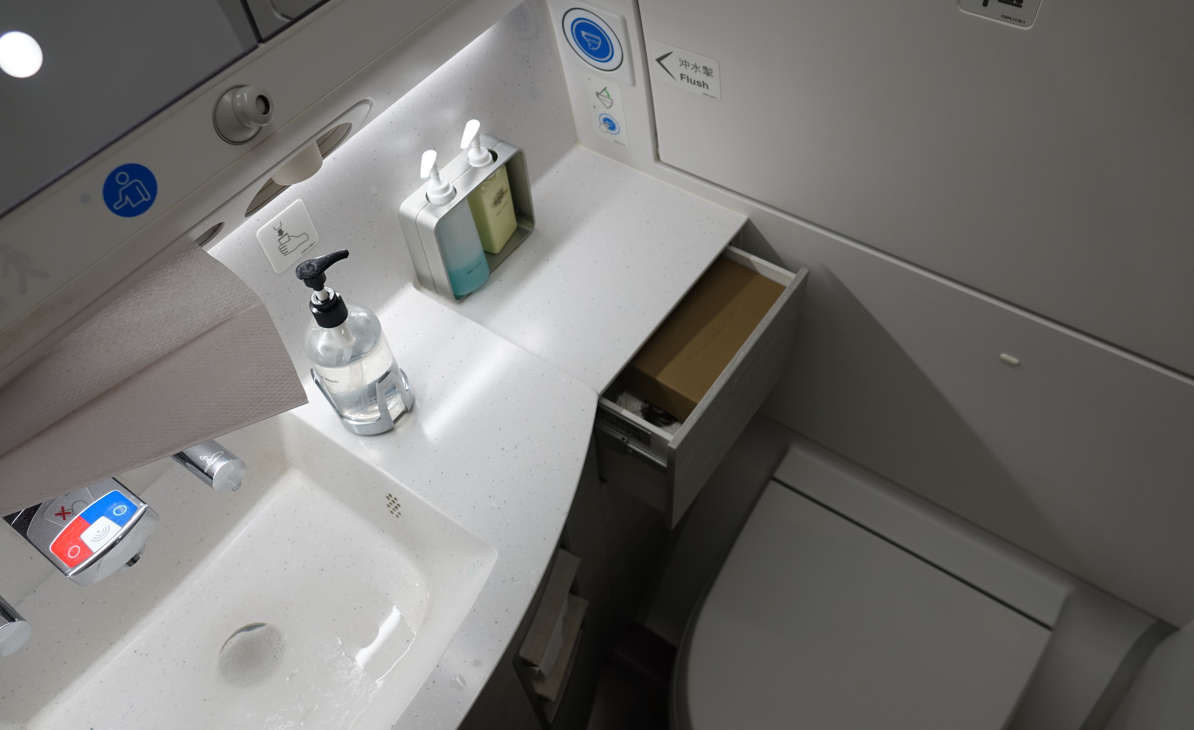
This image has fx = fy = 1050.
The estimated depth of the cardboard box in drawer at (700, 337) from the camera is 1.105 m.
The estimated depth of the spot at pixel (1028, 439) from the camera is 1.136 m.
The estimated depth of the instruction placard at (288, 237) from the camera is 0.962 m.
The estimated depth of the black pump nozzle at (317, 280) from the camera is 0.874 m.
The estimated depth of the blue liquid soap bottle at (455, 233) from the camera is 1.063 m.
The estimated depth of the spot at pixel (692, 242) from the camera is 1.161 m.
